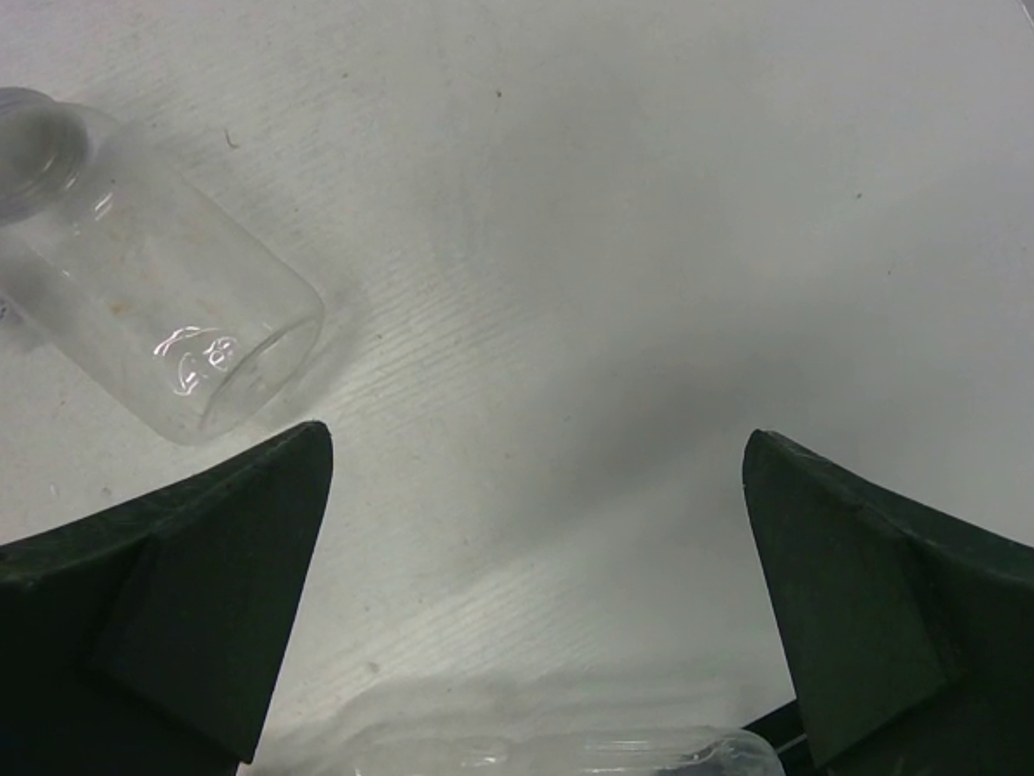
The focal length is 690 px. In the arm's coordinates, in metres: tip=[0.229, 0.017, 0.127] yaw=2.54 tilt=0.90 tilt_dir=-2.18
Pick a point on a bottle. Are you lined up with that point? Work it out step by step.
Bottle: pixel (125, 264)
Spot straight below the gripper: (538, 412)
Gap right in the picture ≈ -0.165 m
Gap up in the picture ≈ 0.058 m
Picture right, in the arm's axes = (cos(yaw), sin(yaw)) = (cos(2.54), sin(2.54)) = (-0.824, 0.566)
Picture up, in the arm's axes = (-sin(yaw), cos(yaw)) = (-0.566, -0.824)
Move = gap right × picture right + gap up × picture up = -0.165 × (-0.824, 0.566) + 0.058 × (-0.566, -0.824) = (0.103, -0.141) m
Goal = tip + move = (0.229, 0.017) + (0.103, -0.141) = (0.332, -0.124) m
Length of the move = √(0.103² + (-0.141)²) = 0.175 m
Lined up (within 0.02 m)? 0.175 ≥ 0.02, so no
